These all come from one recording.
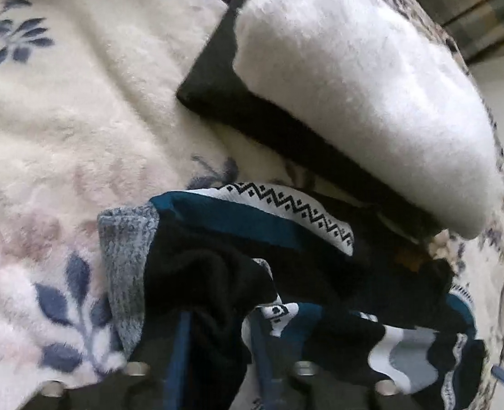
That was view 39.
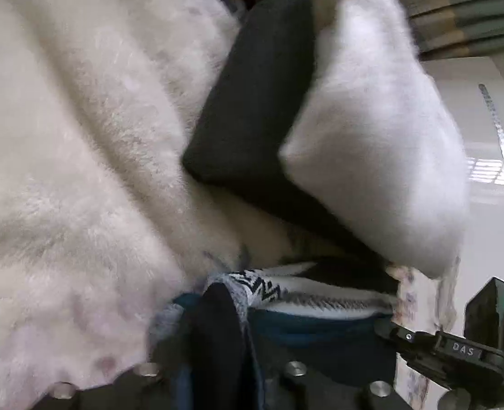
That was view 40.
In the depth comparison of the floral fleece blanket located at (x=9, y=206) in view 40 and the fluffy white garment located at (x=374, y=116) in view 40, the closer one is the floral fleece blanket.
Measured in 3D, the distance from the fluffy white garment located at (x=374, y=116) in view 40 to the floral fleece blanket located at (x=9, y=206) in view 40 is 14.9 centimetres.
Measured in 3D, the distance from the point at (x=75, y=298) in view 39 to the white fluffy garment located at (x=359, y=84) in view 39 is 18.1 centimetres.
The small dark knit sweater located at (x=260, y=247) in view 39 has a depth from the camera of 14.9 centimetres.
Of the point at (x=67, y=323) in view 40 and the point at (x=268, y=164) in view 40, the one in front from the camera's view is the point at (x=67, y=323) in view 40.
